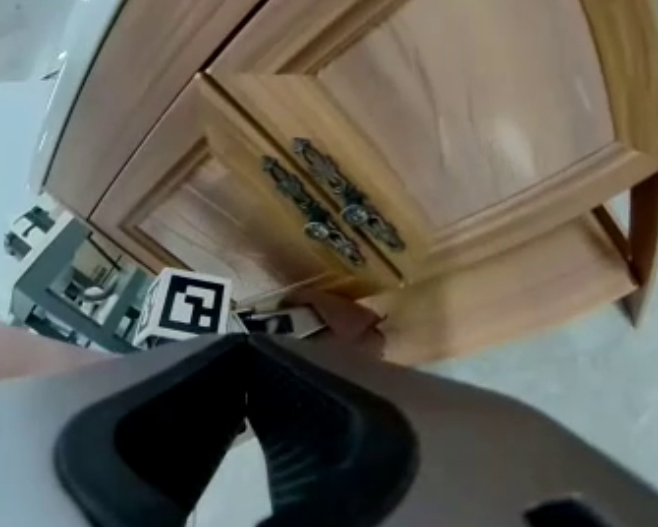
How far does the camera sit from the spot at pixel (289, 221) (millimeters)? 268 millimeters
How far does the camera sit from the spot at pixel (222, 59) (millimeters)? 151 millimeters
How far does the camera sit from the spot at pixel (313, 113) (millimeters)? 184 millimeters
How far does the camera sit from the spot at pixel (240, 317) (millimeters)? 264 millimeters
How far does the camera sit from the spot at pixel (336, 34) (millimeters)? 143 millimeters
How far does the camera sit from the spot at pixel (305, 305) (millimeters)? 312 millimeters
